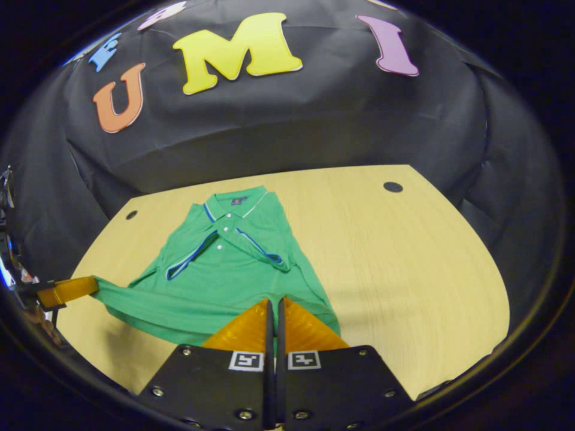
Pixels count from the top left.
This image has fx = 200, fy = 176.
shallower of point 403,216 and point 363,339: Point 363,339.
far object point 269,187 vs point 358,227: Point 269,187.
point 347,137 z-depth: 50.2 cm.
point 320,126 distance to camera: 48.0 cm.
